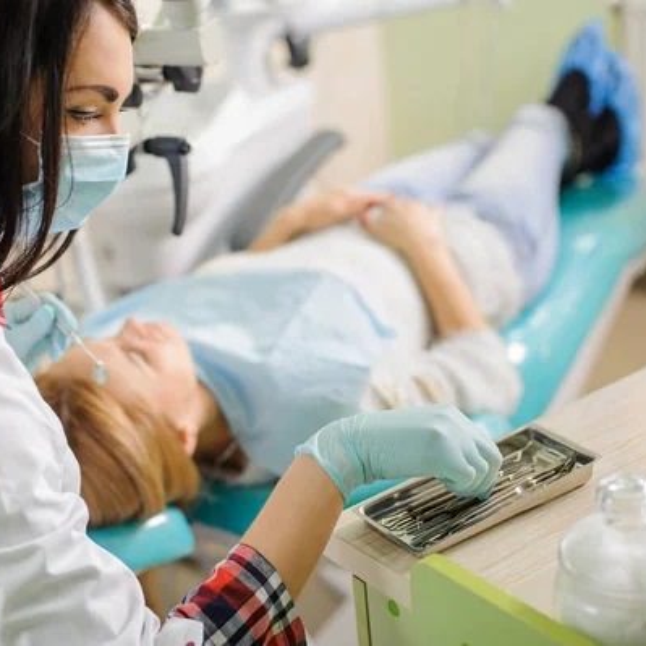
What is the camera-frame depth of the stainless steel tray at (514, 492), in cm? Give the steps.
Opposite edges: (381, 535), (578, 445)
True size parallel to the image plane ~ 20.3 cm
Apparent size = sqrt((578 - 381)**2 + (535 - 445)**2) = 217 px
Focal length ~ 1080 px
Depth = focal length * true size / apparent size = 1080 * 20.3 / 217 = 101.0 cm
